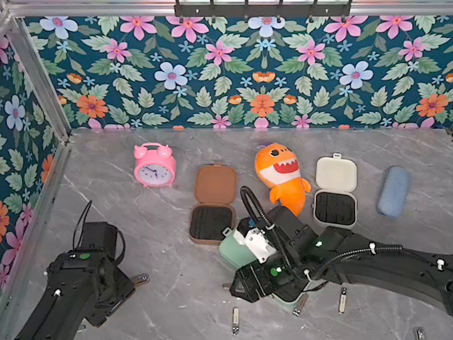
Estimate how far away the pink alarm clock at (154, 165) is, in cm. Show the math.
Physical size ~ 10.3 cm
Edges: (134, 166), (175, 164)
Apparent size = sqrt((175 - 134)**2 + (166 - 164)**2) = 41 px
Focal length ~ 410 px
Depth = focal length * physical size / apparent size = 410 * 10.3 / 41 = 103.0 cm
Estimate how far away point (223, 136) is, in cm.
122.0
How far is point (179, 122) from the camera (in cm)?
124.1
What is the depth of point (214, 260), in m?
0.973
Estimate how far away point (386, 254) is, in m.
0.571
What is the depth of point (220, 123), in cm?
124.5
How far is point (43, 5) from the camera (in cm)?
94.6
